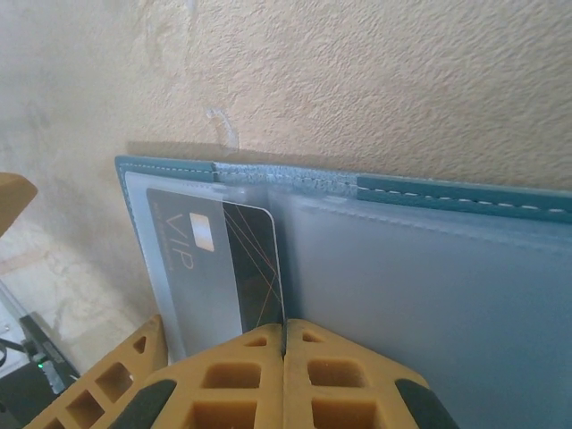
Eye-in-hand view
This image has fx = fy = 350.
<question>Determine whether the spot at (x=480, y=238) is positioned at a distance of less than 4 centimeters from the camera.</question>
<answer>Nope.</answer>
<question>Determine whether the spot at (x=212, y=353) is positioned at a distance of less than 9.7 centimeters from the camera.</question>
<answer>Yep.</answer>
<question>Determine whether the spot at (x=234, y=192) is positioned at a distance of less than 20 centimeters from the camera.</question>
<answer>Yep.</answer>
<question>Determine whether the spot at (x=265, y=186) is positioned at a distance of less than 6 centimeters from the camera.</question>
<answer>Nope.</answer>
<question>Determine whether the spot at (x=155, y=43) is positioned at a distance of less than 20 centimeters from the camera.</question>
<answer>Yep.</answer>
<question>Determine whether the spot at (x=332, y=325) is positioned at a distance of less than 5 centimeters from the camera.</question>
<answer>Nope.</answer>
